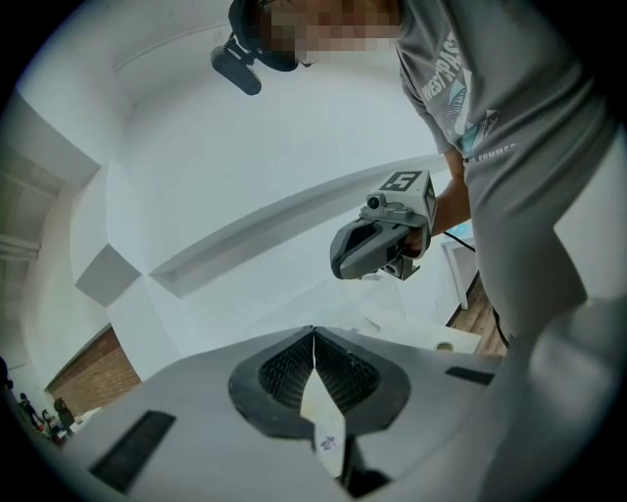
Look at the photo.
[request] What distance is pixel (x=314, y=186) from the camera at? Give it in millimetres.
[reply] It's about 660 millimetres away.
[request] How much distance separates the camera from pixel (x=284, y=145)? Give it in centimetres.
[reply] Around 63.0 centimetres.
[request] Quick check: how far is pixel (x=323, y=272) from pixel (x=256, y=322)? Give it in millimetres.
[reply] roughly 436 millimetres
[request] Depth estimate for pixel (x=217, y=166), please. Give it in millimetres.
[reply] 538 millimetres.
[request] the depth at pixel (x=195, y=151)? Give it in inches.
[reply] About 19.6 inches.
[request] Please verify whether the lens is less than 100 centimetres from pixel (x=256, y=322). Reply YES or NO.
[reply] YES
